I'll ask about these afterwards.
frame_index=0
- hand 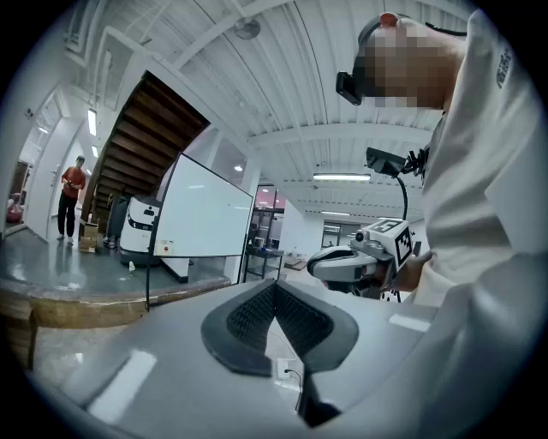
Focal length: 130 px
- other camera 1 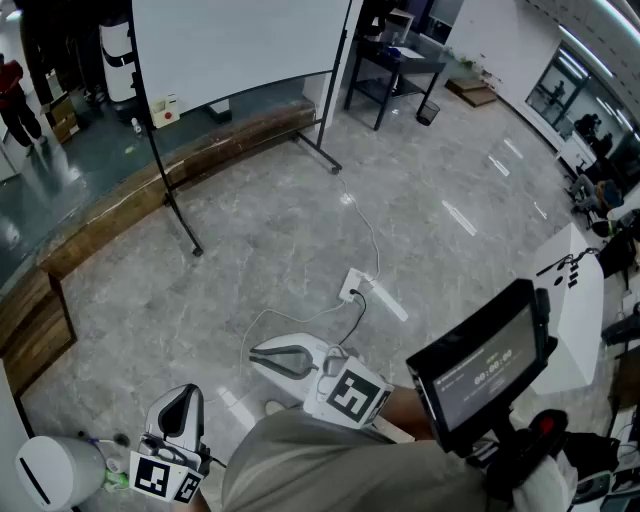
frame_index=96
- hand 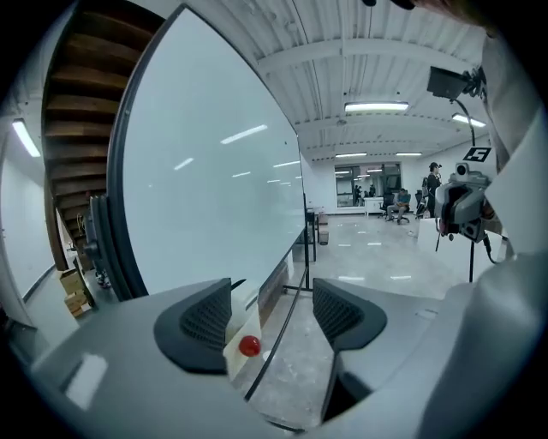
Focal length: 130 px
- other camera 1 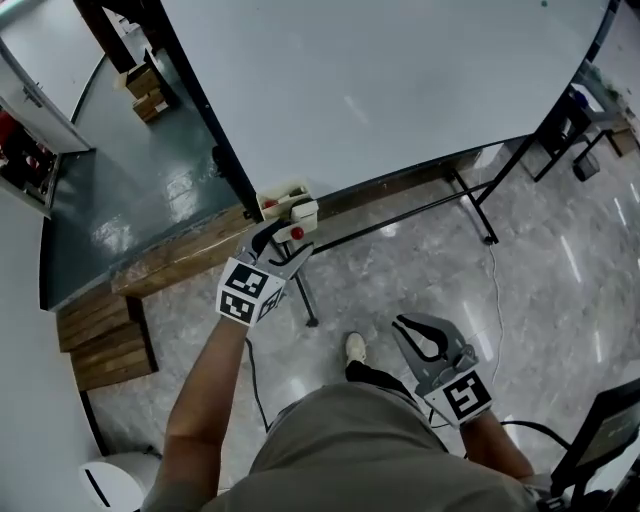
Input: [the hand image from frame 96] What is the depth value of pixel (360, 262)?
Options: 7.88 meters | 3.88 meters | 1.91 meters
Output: 1.91 meters
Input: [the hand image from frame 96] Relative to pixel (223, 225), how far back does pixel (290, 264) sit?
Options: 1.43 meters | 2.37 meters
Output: 1.43 meters
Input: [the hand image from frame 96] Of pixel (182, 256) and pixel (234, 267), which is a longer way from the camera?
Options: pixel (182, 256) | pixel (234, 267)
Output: pixel (234, 267)
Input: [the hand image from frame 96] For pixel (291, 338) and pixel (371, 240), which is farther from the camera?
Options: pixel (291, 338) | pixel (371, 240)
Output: pixel (371, 240)
